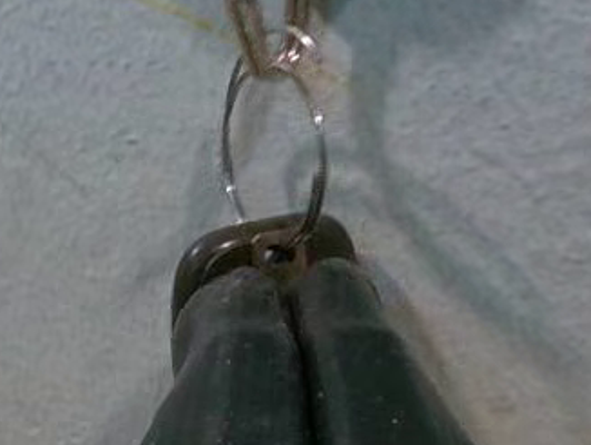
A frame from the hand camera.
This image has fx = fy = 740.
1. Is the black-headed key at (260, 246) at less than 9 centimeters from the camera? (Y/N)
N
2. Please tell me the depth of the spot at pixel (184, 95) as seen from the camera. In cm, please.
13.4 centimeters or so.
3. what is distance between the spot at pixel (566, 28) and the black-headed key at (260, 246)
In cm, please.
My estimate is 5.4 centimeters.
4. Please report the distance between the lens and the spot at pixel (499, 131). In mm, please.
I'd say 112 millimeters.
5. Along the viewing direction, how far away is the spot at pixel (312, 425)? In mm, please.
Depth: 67 millimeters.
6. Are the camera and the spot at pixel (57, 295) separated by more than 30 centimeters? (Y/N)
N
